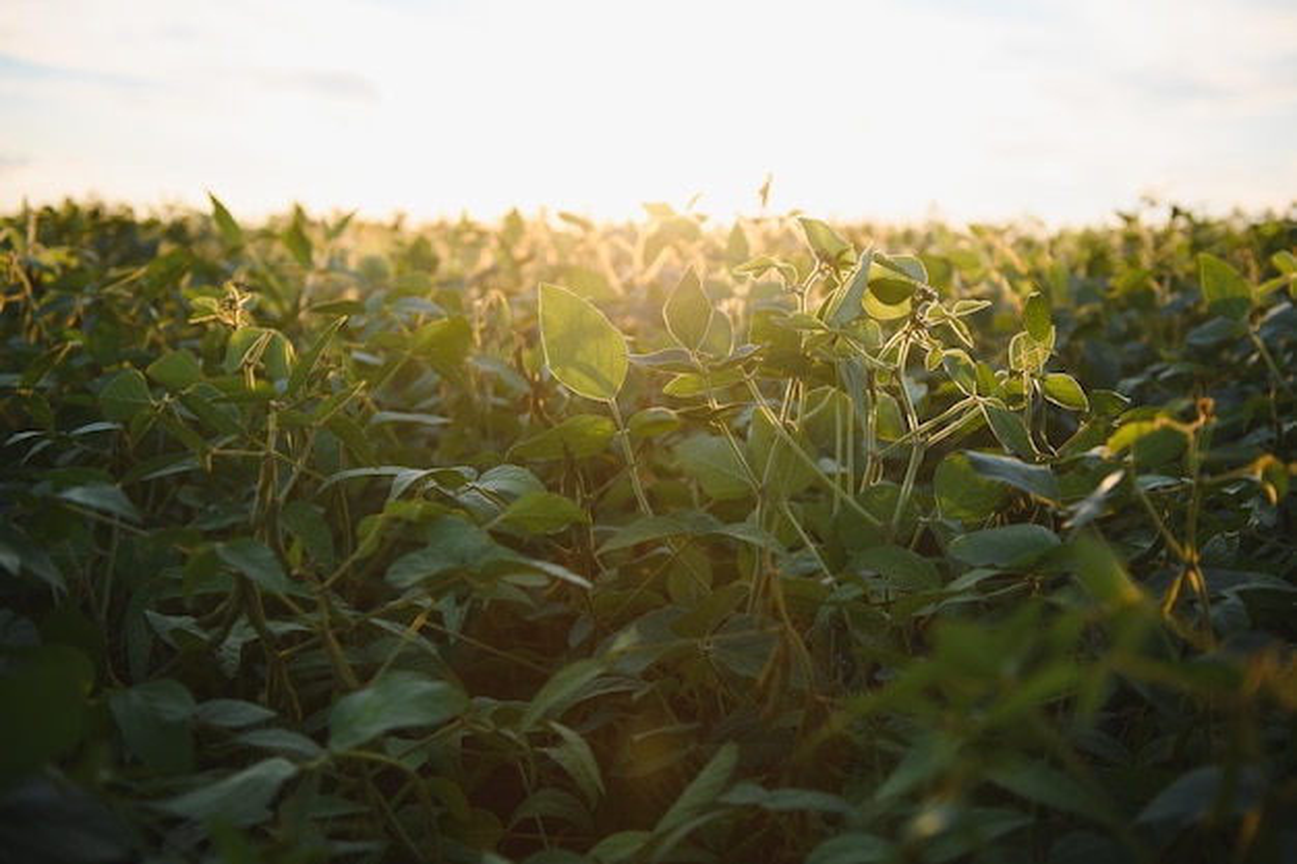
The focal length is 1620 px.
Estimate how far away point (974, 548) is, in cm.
114.1
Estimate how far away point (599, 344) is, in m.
1.23
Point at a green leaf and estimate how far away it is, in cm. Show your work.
Position in the image: (235, 794)
Edge pixels: (158, 809), (295, 775)
Span in pixels = √((295 − 158)² + (809 − 775)²) = 141 px
Real span ≈ 8.5 cm
Depth = focal length × real span / span in pixels = 1620 × 8.5 / 141 = 97.7 cm
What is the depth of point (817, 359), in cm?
126.9
